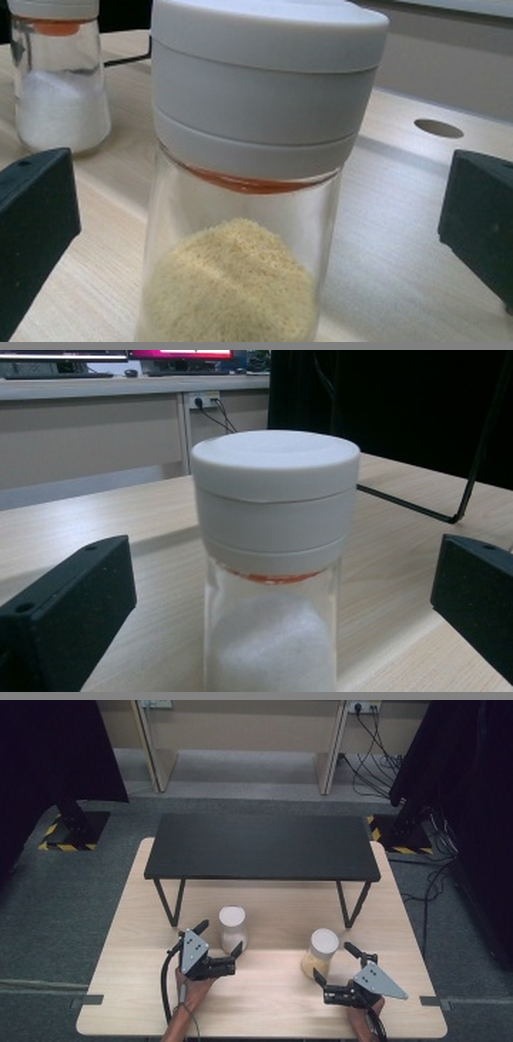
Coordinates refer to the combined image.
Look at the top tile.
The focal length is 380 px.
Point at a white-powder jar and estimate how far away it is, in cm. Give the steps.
Pixel: (54, 56)
Edges: (12, 53), (99, 46)
Size in the image = √((99 - 12)² + (53 - 46)²) = 87 px
Actual size ≈ 5.7 cm
Distance from the camera = focal length · actual size / size in the image = 380 · 5.7 / 87 = 24.9 cm
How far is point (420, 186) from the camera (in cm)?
29.1
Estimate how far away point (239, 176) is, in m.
0.09
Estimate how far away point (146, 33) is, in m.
0.68
